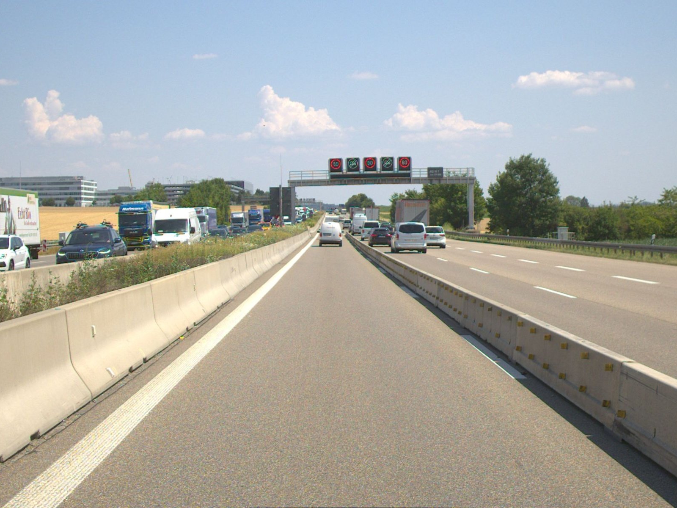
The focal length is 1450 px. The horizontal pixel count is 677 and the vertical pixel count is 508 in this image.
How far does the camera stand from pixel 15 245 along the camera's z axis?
5124cm

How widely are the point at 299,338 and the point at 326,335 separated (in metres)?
0.48

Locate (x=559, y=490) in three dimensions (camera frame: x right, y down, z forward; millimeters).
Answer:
(1289, 1372, 8475)

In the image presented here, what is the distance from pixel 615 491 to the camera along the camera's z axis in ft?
27.8

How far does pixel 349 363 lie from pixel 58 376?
5370 millimetres

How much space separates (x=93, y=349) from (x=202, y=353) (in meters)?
4.42

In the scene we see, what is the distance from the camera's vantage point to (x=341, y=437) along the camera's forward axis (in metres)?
10.5

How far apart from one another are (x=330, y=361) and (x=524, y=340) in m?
2.31

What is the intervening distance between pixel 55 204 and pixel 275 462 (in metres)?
62.5

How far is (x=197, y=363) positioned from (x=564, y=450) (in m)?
6.90

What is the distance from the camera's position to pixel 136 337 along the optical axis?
15673 millimetres

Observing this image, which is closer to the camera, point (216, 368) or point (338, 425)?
point (338, 425)

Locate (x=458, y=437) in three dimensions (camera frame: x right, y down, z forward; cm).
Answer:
(88, 133, 1058)

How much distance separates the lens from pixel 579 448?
1005 cm

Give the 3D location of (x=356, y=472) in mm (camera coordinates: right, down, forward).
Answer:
(112, 1356, 9055)

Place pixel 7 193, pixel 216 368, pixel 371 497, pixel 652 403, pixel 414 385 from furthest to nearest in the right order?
1. pixel 7 193
2. pixel 216 368
3. pixel 414 385
4. pixel 652 403
5. pixel 371 497

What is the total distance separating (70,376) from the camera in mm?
11909

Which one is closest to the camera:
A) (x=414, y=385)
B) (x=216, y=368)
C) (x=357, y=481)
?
(x=357, y=481)

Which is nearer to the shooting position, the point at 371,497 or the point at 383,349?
the point at 371,497

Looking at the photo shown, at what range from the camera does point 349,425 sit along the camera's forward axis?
1114 cm

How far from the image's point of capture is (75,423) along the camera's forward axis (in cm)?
1122

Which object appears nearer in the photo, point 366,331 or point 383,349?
point 383,349

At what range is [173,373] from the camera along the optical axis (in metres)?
15.0
